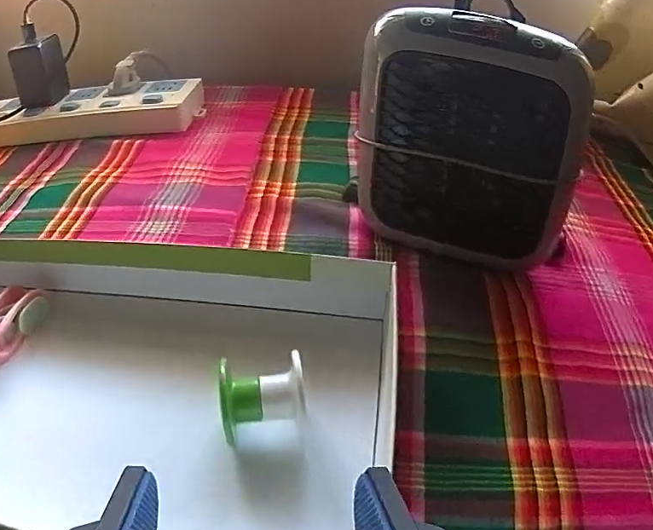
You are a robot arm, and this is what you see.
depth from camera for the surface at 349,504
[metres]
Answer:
That's 0.175 m.
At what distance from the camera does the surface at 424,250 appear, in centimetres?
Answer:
The surface at 424,250 sits about 29.1 cm away.
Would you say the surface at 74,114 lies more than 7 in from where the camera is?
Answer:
Yes
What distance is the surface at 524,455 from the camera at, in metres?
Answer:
Estimated at 0.196 m.
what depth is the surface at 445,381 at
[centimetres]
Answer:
Roughly 22.5 cm.
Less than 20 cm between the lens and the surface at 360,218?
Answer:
No
